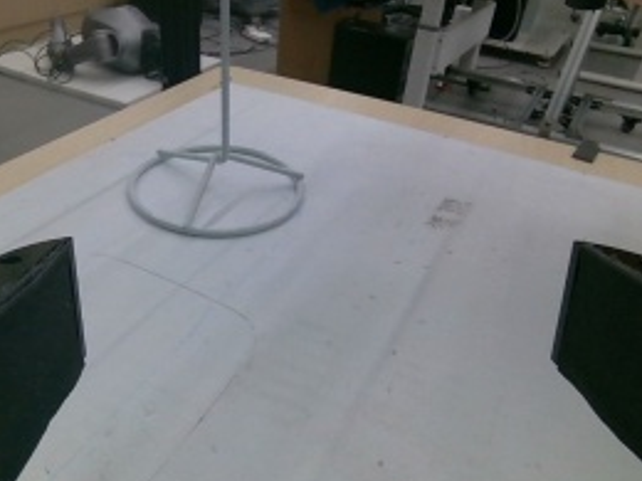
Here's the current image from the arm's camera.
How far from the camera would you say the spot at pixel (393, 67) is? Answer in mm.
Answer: 2061
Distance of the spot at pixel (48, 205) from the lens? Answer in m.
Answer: 0.375
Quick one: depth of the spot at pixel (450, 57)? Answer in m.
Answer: 2.204
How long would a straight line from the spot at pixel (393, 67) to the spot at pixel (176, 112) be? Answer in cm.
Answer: 166.9
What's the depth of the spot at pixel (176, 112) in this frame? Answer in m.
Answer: 0.533
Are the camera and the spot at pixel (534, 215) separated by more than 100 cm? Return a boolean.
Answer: False
